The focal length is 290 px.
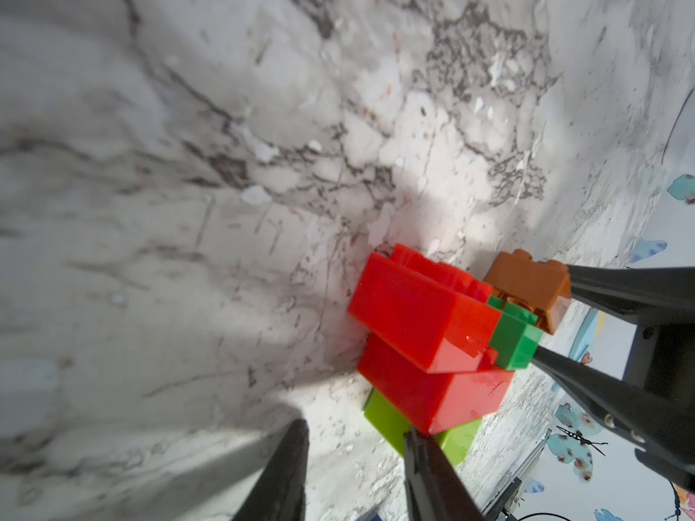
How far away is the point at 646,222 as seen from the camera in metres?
0.488

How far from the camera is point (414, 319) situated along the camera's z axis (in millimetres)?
74

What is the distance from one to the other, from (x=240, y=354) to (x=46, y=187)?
46mm

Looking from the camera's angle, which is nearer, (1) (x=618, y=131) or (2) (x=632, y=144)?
(1) (x=618, y=131)

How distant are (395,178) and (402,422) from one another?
0.076 metres

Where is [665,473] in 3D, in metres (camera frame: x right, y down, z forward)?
(0.147, 0.092, 0.129)

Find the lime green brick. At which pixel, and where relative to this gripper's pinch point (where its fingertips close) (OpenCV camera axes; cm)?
[383,417], offset (1.1, 0.2, 1.1)

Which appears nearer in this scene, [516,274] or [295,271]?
[295,271]

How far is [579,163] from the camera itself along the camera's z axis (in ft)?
0.588

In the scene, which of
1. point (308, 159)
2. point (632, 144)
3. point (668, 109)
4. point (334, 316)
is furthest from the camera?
point (668, 109)

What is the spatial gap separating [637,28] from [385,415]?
245 mm

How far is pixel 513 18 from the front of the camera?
0.096 metres

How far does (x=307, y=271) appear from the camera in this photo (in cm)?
7.7

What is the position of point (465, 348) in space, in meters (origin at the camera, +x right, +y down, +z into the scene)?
(0.032, 0.022, 0.077)

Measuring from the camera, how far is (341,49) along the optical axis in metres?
0.063

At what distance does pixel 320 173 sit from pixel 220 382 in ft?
0.174

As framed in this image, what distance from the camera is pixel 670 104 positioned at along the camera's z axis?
0.973ft

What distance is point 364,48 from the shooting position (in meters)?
0.066
